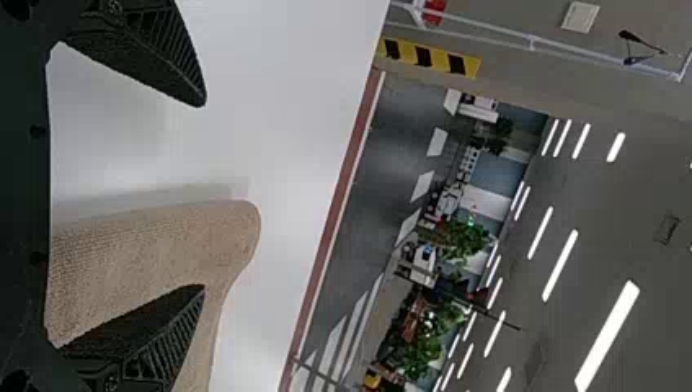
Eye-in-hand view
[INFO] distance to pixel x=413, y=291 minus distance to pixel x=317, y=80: 11.10m
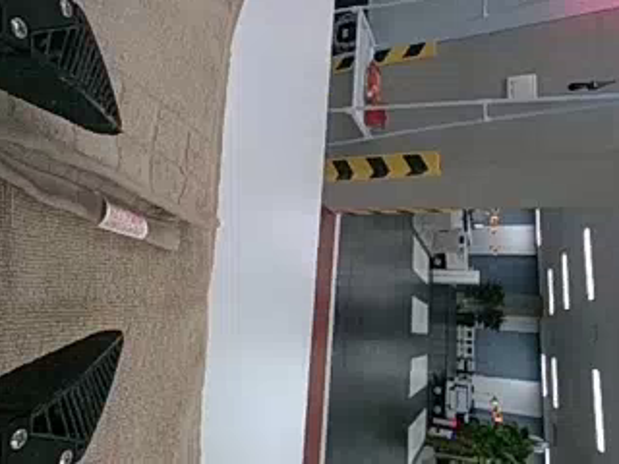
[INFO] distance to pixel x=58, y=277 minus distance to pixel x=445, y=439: -7.57m
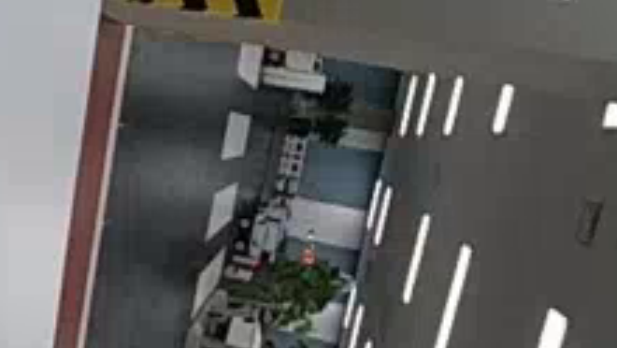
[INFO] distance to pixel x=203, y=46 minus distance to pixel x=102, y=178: 1.79m
